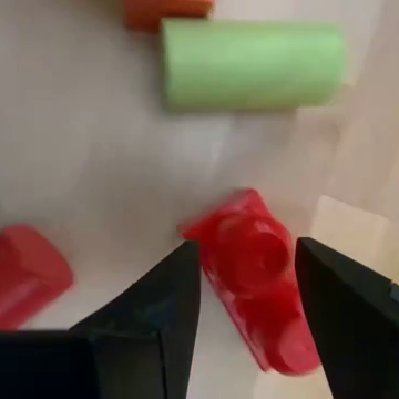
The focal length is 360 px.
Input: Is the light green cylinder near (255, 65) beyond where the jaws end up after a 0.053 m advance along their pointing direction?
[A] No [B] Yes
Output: A
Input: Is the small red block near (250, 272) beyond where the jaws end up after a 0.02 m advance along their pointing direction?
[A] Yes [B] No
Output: B
